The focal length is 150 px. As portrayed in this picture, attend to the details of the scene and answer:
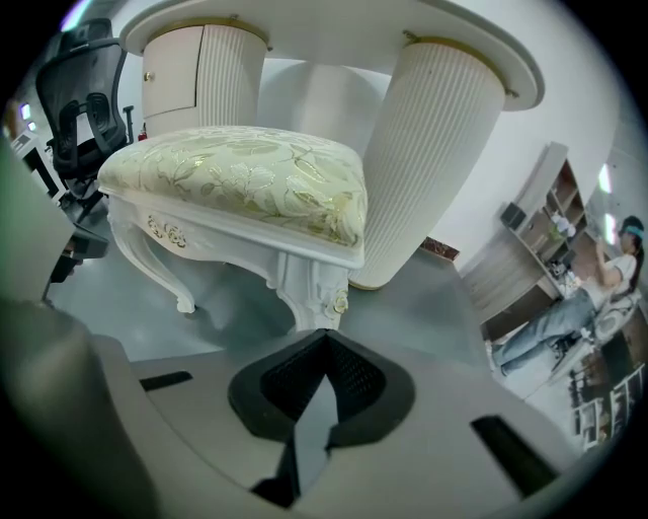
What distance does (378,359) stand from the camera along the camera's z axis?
6.9 centimetres

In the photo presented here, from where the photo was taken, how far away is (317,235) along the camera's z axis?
99mm

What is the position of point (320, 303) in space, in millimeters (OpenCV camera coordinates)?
(-4, 37, 120)

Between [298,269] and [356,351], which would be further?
[298,269]

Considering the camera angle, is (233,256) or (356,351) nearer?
(356,351)

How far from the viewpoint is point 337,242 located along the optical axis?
100 mm

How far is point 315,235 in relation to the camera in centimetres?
10.0

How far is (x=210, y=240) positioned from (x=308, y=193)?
0.092 metres

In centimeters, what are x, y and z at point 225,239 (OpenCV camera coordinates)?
(-7.9, -1.4, 10.9)

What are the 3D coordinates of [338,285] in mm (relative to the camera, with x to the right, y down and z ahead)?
(11, 22, 120)

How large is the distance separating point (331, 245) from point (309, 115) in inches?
25.03

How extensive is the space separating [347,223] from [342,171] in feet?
0.148

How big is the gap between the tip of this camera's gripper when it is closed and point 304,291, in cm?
3.0

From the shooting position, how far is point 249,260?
0.380 ft

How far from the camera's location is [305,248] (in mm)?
98

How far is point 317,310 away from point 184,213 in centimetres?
13.0

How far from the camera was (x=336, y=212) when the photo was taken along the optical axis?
94mm

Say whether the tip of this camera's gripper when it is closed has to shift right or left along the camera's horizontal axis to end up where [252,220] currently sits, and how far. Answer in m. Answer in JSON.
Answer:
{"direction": "left", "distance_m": 0.042}

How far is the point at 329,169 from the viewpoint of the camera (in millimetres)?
105

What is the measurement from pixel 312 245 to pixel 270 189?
0.046m

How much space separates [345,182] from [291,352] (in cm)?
11.5

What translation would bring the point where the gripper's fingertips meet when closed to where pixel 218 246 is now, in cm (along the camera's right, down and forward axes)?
(-8.3, -6.2, 0.8)

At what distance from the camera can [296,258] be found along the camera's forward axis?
106mm
